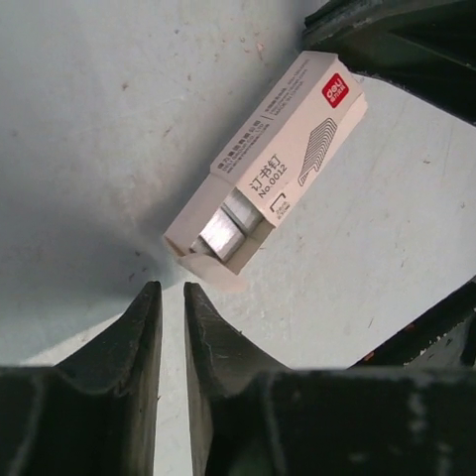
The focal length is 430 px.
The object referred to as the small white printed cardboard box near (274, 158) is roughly 3.3 inches long.
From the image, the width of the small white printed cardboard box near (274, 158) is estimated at 1.3 inches.
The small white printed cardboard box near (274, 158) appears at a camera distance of 5.4 inches.
